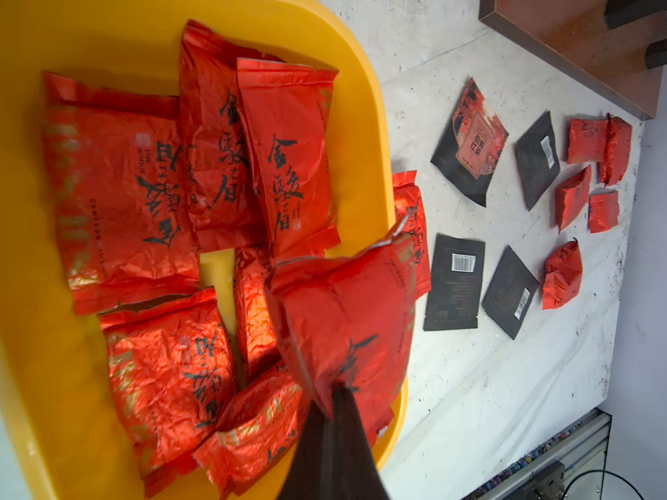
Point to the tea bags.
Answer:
(133, 182)

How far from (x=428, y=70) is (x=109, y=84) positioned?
0.755 ft

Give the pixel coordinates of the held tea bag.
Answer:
(346, 303)

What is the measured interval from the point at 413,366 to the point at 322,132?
8.73 inches

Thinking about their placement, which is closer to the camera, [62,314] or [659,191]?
[62,314]

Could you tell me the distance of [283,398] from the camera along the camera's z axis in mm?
161

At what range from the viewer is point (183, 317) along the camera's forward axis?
0.496 feet

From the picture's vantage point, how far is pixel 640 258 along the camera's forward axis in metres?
0.52

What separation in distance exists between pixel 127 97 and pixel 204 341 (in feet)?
0.39

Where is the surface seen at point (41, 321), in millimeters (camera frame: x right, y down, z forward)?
(-109, 25, 106)

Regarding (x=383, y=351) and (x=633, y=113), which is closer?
(x=383, y=351)

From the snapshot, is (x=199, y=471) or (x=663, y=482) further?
(x=663, y=482)

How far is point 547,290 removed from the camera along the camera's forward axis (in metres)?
0.36

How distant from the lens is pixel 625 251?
520 millimetres

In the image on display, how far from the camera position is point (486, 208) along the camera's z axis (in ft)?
0.99

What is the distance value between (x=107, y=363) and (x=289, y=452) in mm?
117

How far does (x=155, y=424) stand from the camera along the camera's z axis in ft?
0.47

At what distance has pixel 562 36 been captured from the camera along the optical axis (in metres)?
0.31

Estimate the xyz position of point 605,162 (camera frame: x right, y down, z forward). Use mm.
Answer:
(402, -121, 408)
